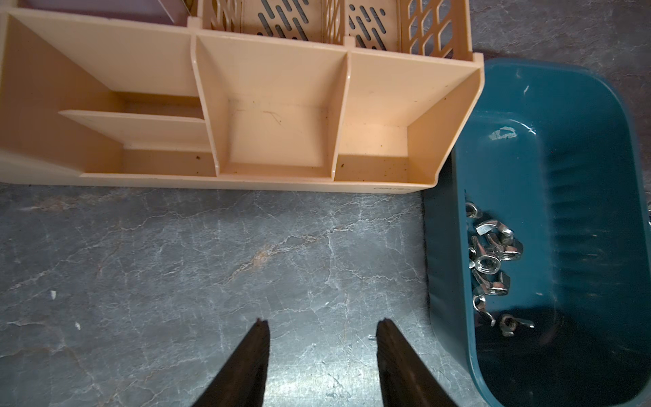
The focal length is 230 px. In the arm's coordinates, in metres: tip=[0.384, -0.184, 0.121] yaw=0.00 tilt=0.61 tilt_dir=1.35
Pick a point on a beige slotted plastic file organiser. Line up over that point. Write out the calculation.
Beige slotted plastic file organiser: pixel (213, 103)
Going straight down, the gripper lands at: (304, 278)
Gap right in the picture ≈ -0.062 m
Gap up in the picture ≈ 0.113 m
Picture right, in the arm's axes = (cos(yaw), sin(yaw)) = (cos(0.00), sin(0.00)) = (1.000, 0.000)
Picture up, in the arm's axes = (-sin(yaw), cos(yaw)) = (0.000, 1.000)
Move = gap right × picture right + gap up × picture up = -0.062 × (1.000, 0.000) + 0.113 × (0.000, 1.000) = (-0.062, 0.113) m
Goal = tip + move = (0.384, -0.184) + (-0.062, 0.113) = (0.322, -0.071) m
Distance to move = √((-0.062)² + 0.113²) = 0.129 m
Lined up before the move (within 0.02 m)? 0.129 ≥ 0.02, so no
